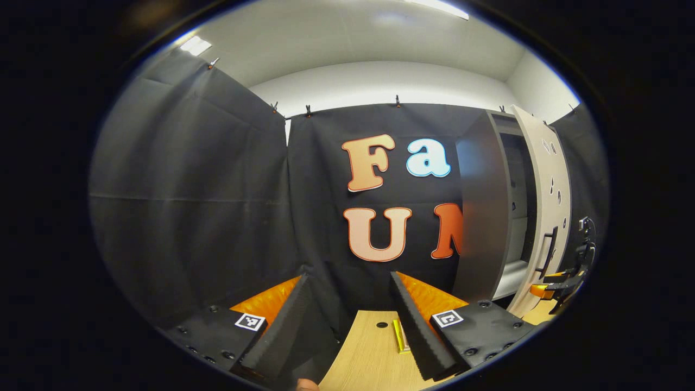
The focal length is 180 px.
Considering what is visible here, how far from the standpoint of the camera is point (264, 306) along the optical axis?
85mm

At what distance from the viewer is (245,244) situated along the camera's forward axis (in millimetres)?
546

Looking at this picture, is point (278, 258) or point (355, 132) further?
point (355, 132)

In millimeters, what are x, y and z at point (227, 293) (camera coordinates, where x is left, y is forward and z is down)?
(397, 390, 364)

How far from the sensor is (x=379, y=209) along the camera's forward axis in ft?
2.82

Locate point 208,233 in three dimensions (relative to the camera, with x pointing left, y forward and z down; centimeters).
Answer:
(43.0, 40.7, 12.7)

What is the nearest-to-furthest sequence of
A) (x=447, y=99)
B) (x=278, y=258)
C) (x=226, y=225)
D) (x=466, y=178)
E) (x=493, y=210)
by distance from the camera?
1. (x=493, y=210)
2. (x=226, y=225)
3. (x=466, y=178)
4. (x=278, y=258)
5. (x=447, y=99)

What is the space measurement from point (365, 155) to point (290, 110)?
74.8cm

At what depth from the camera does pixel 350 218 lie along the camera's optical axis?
88.7 centimetres

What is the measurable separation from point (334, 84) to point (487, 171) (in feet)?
4.66

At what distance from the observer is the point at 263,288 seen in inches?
21.77

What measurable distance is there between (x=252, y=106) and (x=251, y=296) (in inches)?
37.75

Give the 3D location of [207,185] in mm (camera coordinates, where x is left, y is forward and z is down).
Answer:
(452, 434, -45)

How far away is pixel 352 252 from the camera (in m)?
0.88

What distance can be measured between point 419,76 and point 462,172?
1.20 meters

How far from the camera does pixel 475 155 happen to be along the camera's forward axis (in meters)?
0.47

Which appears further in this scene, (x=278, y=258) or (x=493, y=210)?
(x=278, y=258)

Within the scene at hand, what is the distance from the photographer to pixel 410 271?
2.538ft

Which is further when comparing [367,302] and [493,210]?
[367,302]

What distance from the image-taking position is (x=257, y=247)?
23.73 inches

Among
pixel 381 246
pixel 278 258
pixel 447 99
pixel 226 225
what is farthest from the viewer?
pixel 447 99

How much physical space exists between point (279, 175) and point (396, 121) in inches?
29.34

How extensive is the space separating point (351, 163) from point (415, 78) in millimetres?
1136
